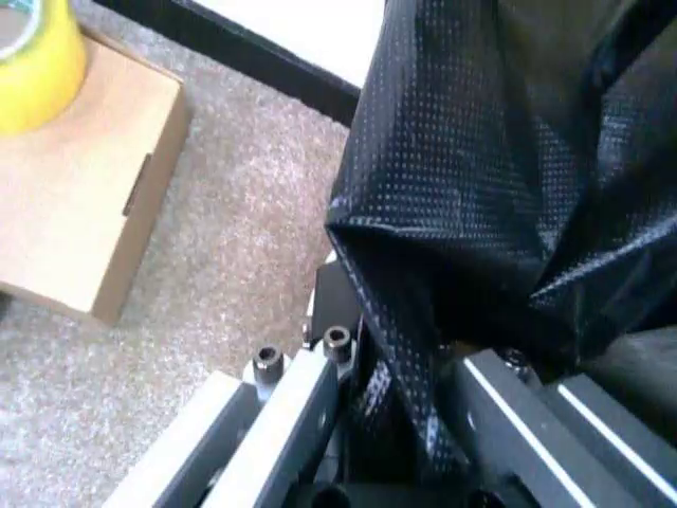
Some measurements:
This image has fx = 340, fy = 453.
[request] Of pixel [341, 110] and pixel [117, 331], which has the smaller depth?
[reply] pixel [117, 331]
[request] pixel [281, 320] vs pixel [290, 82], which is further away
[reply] pixel [290, 82]
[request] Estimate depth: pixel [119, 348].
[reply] 308 mm
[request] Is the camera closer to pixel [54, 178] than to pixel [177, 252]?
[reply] yes
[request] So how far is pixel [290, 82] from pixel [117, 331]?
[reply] 275 mm
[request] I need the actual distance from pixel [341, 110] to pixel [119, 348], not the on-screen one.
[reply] 310 mm
